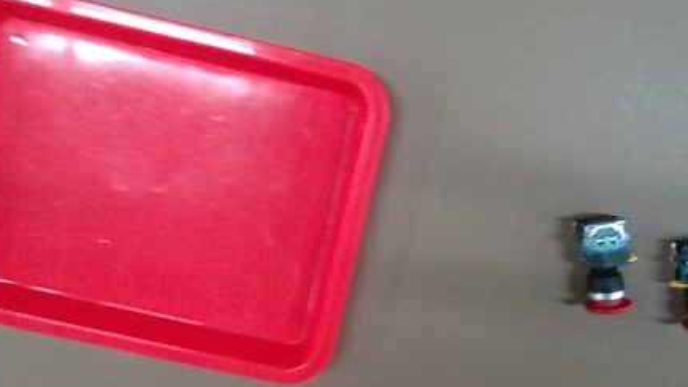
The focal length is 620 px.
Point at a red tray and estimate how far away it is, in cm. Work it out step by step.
Pixel: (152, 183)
Edge pixels: (106, 345), (178, 24)
Size in pixels = sqrt((178 - 106)^2 + (345 - 24)^2) = 329 px
Real size ≈ 26.1 cm
Depth = focal length * real size / size in pixels = 620 * 26.1 / 329 = 49.2 cm
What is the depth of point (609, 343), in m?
0.540
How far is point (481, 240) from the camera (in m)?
0.520
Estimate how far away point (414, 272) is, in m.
0.523
